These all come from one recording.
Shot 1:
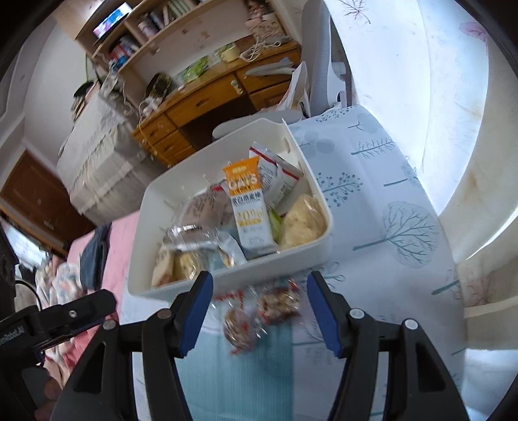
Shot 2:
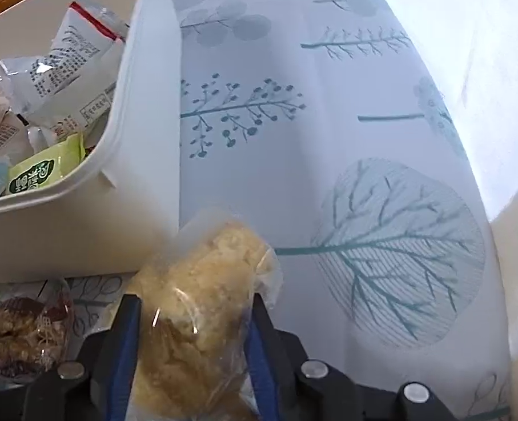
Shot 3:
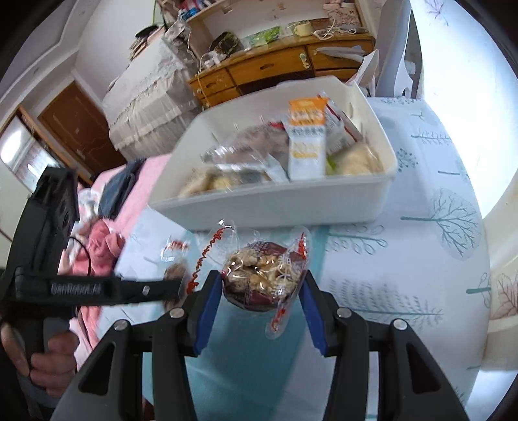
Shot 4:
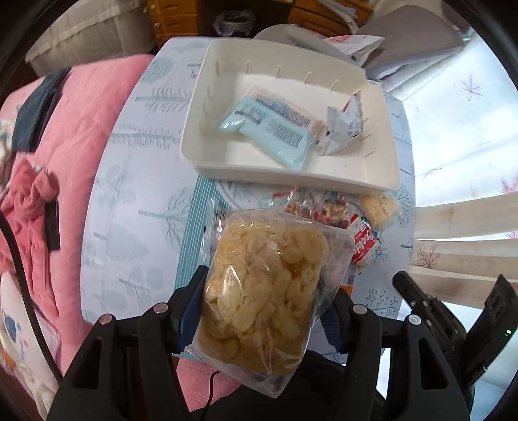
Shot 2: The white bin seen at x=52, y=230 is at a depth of 11 centimetres.
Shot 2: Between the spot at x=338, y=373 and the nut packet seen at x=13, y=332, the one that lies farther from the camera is the nut packet seen at x=13, y=332.
